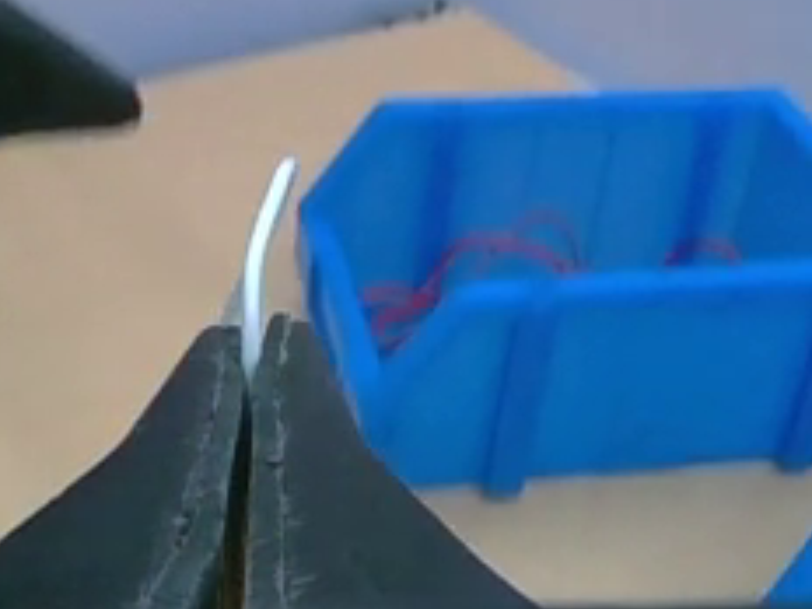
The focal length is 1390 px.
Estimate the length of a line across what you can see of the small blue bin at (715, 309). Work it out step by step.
Physical size ≈ 17.3 cm
Edge pixels: (616, 96), (628, 470)
Apparent size = √((628 − 616)² + (470 − 96)²) = 374 px
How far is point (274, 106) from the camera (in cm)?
84.8
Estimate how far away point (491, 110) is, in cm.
63.1
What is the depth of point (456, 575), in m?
0.08
